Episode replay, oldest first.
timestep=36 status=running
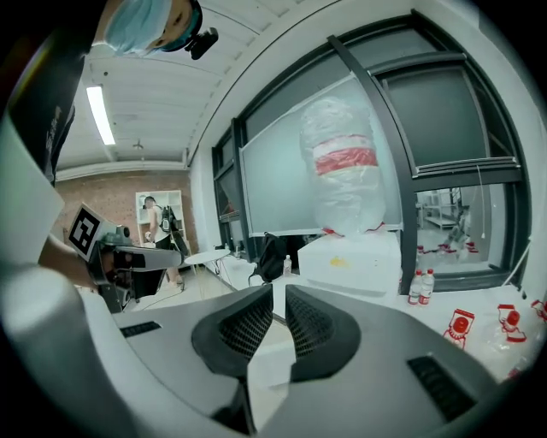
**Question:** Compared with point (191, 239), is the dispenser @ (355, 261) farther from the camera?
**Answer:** no

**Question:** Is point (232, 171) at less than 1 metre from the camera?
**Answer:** no

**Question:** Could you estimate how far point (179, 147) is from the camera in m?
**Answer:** 2.57 metres

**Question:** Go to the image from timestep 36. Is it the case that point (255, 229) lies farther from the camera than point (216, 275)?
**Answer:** no

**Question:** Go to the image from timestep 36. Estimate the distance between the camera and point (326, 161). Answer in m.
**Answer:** 0.35 metres

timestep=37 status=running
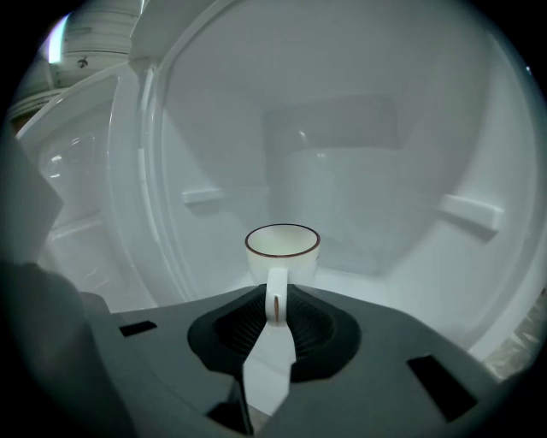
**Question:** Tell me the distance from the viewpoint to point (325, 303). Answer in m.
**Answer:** 0.07 metres

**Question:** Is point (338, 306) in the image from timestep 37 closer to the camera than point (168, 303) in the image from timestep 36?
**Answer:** yes

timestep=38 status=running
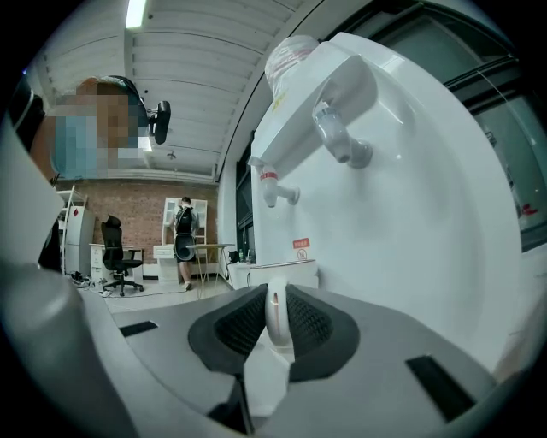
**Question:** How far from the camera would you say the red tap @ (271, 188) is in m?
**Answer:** 0.17 metres

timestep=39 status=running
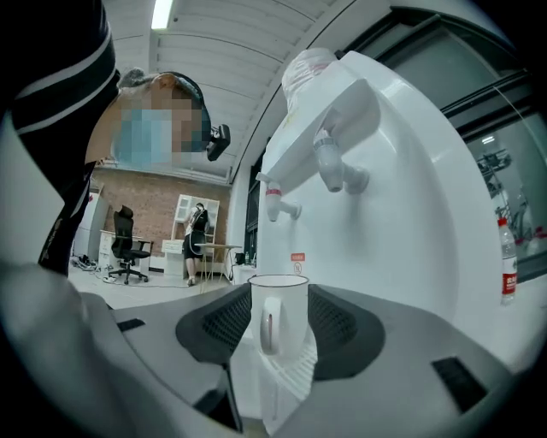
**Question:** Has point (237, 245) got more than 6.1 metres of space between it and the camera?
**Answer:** no

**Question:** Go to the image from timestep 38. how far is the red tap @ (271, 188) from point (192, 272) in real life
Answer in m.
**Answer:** 3.59 metres

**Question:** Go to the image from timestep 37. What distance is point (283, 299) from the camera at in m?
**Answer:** 0.09 metres

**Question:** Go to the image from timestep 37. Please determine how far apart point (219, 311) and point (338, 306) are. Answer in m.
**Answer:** 0.07 metres

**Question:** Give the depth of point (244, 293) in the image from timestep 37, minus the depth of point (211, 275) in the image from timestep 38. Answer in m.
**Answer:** -2.97 metres

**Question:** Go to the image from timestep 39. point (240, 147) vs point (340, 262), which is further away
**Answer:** point (240, 147)

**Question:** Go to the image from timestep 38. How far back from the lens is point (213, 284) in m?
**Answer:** 2.27 metres

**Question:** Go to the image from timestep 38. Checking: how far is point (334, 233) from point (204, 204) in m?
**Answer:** 3.81 metres

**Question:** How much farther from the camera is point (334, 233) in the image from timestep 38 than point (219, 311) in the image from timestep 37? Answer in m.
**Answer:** 0.07 metres

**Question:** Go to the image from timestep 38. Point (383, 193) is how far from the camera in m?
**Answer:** 0.09 metres

